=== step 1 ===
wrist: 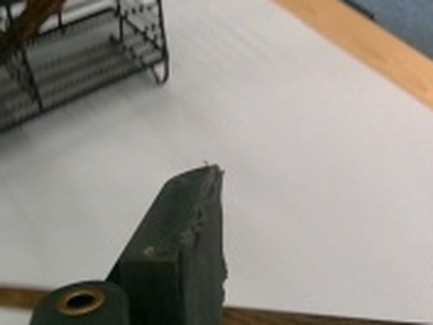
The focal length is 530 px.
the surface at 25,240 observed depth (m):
0.328
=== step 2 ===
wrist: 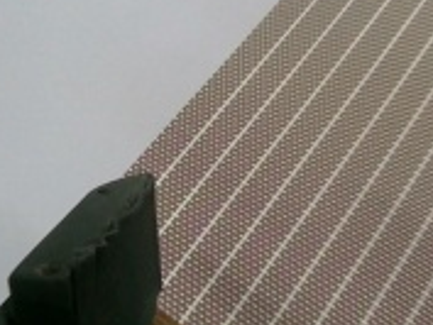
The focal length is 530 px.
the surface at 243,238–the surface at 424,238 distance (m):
0.066
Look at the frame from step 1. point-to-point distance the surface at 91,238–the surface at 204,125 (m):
0.117
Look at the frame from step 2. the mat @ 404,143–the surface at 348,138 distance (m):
0.022
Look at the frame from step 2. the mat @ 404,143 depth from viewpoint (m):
0.200
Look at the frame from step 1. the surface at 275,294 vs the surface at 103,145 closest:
surface at 275,294
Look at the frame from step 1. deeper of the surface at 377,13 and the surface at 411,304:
surface at 377,13
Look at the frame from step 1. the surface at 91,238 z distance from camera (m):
0.328
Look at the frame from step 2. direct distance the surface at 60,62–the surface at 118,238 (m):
0.160
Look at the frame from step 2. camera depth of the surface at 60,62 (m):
0.224
